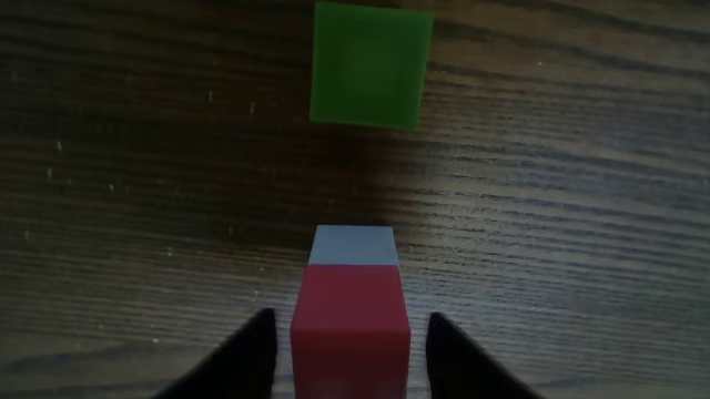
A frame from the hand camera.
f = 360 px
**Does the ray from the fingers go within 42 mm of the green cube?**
no

